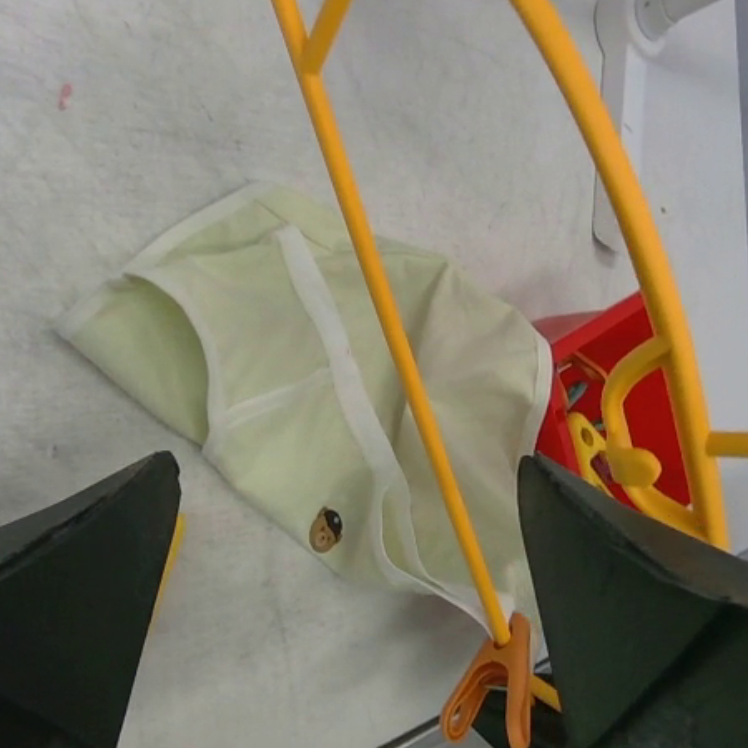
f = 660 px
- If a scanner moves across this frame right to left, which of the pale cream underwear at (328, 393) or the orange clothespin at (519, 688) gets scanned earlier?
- The orange clothespin.
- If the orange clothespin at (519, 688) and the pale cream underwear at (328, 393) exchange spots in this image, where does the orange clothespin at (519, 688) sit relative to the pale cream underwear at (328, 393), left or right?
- Left.
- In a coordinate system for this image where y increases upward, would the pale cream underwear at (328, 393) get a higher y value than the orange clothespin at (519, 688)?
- Yes.
